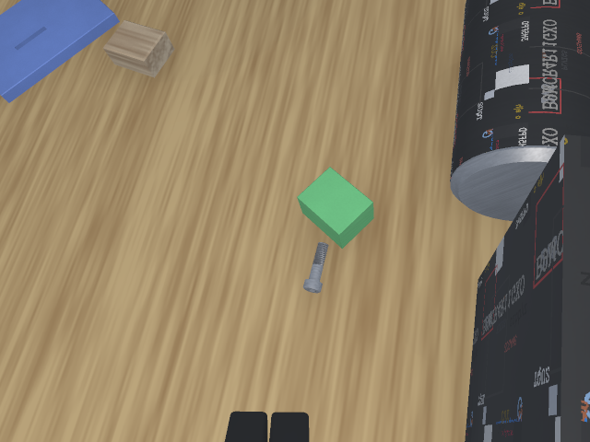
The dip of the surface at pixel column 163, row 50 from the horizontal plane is 90°.
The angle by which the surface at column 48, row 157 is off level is 0°.
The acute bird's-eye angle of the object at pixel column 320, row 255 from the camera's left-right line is 75°.
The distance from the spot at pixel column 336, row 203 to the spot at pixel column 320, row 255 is 3 cm.
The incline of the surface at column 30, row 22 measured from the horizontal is 0°.
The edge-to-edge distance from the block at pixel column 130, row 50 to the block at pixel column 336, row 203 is 15 cm.
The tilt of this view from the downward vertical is 26°.
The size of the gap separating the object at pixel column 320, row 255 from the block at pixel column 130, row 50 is 17 cm.
